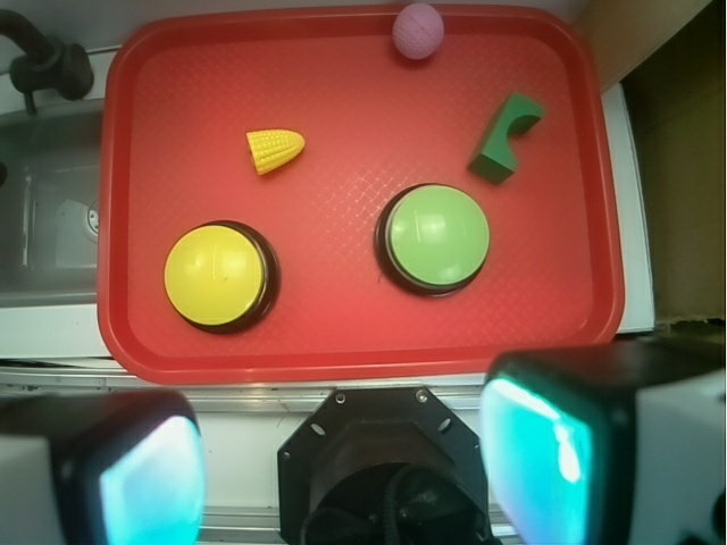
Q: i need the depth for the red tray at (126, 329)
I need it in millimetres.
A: 299
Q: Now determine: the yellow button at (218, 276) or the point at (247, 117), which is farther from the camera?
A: point at (247, 117)
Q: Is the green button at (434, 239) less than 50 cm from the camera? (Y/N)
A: Y
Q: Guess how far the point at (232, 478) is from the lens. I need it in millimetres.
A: 301
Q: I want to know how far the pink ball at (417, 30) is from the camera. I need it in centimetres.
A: 28.9
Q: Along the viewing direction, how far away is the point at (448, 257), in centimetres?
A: 27.9
